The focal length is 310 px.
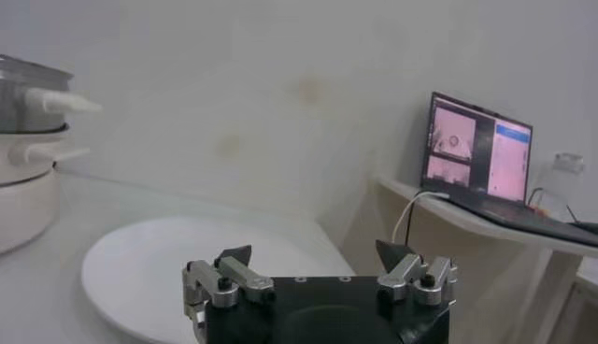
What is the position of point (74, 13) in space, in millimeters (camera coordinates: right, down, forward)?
(-463, -334, 621)

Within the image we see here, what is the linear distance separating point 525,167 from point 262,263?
0.830 metres

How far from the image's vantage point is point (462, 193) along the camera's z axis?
0.760 m

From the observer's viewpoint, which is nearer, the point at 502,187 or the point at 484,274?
the point at 502,187

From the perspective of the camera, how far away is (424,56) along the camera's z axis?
818 mm

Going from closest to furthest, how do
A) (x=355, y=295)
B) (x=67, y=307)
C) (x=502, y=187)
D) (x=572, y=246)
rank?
(x=355, y=295) → (x=67, y=307) → (x=572, y=246) → (x=502, y=187)

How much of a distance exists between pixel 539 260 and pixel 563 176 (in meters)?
0.299

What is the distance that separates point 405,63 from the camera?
0.809m

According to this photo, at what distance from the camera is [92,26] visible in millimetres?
632

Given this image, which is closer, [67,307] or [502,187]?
[67,307]

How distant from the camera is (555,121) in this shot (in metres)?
0.972

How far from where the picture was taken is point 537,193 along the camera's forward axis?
3.323 feet

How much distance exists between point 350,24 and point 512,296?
1040 millimetres

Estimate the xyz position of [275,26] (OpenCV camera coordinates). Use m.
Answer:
(-0.061, -0.350, 0.711)

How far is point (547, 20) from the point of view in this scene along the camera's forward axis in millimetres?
887

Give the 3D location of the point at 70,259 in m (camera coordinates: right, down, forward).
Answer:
(-0.294, 0.104, 0.388)

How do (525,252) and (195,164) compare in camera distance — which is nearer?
(195,164)

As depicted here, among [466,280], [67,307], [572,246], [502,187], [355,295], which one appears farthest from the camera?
[466,280]

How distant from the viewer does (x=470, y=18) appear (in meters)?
0.827

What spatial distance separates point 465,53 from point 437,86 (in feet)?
0.394

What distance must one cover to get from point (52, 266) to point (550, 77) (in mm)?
1273

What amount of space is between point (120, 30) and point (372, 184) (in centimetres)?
70.3

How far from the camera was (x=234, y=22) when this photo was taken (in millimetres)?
689
